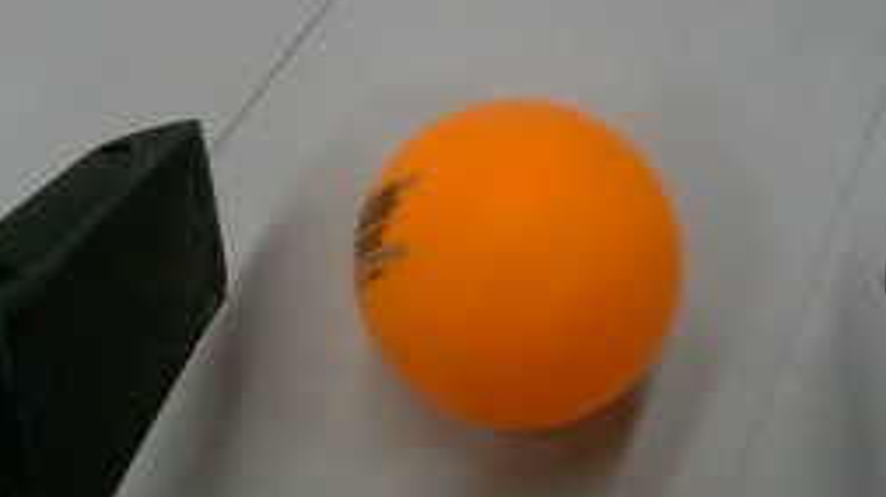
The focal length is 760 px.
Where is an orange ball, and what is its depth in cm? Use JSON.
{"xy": [516, 250], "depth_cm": 7.8}
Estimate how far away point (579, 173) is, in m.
0.082
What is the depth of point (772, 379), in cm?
11.6
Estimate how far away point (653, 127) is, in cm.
12.8
